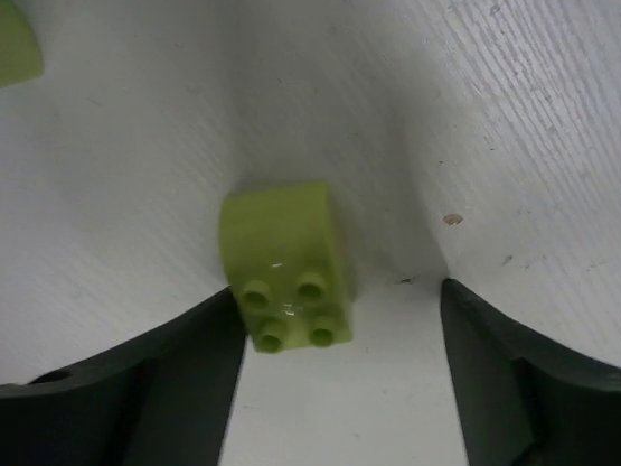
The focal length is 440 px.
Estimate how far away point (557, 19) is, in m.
0.11
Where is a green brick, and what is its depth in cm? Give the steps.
Location: (280, 241)
Endpoints: (272, 189), (298, 346)
Size in the image = √((298 - 272)² + (346 - 189)²) = 159 px
Actual size ≈ 4.9 cm
Distance = focal length · actual size / size in the image = 440 · 4.9 / 159 = 13.6 cm
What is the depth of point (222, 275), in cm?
14.9
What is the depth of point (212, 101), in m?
0.12
